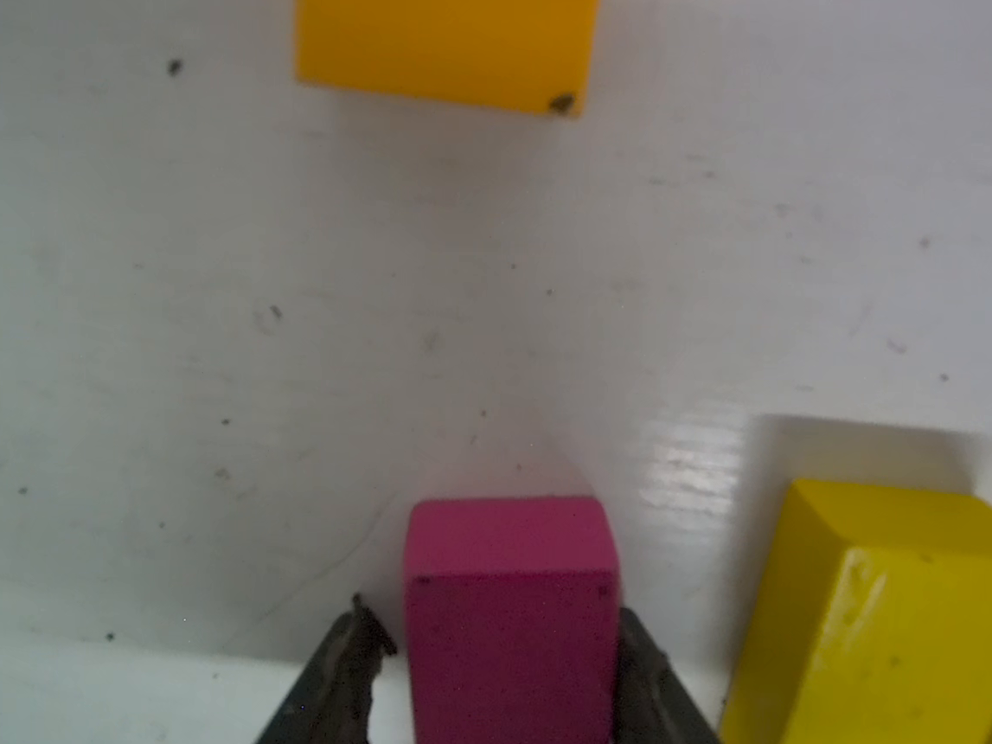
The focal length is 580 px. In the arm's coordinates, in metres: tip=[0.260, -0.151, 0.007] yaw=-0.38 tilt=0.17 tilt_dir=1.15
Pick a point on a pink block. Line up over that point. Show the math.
Pink block: at (511, 661)
Going straight down, the gripper lands at: (492, 639)
Error right in the image ≈ 0.003 m
Error up in the image ≈ 0.011 m (measured parallel to the ground, though from here the point appears below the landing spot)
Image right, in the arm's axes = (cos(yaw), sin(yaw)) = (cos(-0.38), sin(-0.38)) = (0.929, -0.371)
Image up, in the arm's axes = (-sin(yaw), cos(yaw)) = (0.371, 0.929)
Move = error right × image right + error up × image up = 0.003 × (0.929, -0.371) + 0.011 × (0.371, 0.929) = (0.007, 0.009) m
Goal = tip + move = (0.260, -0.151) + (0.007, 0.009) = (0.267, -0.142) m
Length of the move = √(0.007² + 0.009²) = 0.011 m
Already lined up (within 0.02 m)? 0.011 < 0.02, so yes
